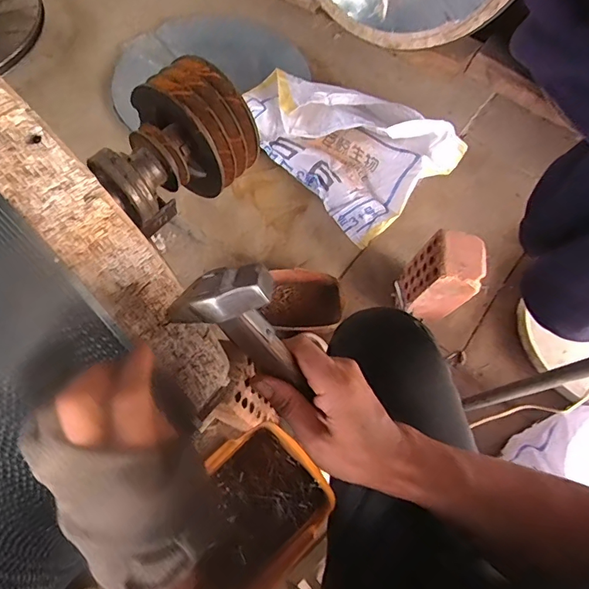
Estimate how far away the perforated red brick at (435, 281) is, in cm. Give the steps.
Edges: (479, 237), (410, 314)
Physical size: about 21.2 cm
Size in pixels = sqrt((479 - 410)^2 + (314 - 237)^2) = 103 px
Focal length: about 430 px
Depth = focal length * physical size / size in pixels = 430 * 21.2 / 103 = 88.5 cm
